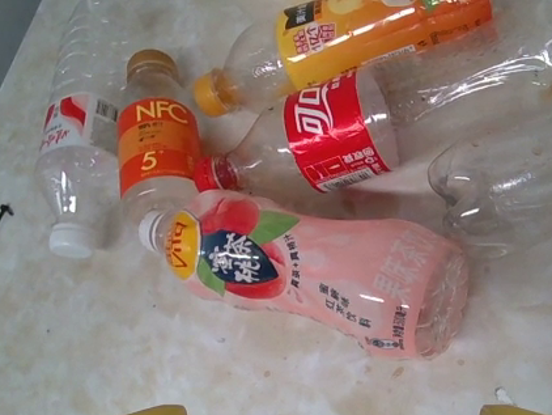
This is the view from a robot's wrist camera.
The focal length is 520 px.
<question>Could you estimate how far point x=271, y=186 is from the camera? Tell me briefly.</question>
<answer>Around 12.7 inches.</answer>
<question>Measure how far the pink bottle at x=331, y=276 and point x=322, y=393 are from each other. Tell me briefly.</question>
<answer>They're about 3.5 inches apart.</answer>
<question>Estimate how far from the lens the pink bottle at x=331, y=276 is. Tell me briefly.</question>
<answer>Roughly 9.3 inches from the viewpoint.</answer>
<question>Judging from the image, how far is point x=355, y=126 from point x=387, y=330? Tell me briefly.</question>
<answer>I get 4.3 inches.</answer>
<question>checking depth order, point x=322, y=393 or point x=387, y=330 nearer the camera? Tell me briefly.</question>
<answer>Looks like point x=387, y=330.</answer>
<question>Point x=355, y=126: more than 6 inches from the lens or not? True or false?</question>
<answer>true</answer>
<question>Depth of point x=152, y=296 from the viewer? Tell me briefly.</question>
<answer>15.2 inches.</answer>
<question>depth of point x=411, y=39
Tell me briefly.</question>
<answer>It's roughly 11.4 inches from the lens.</answer>
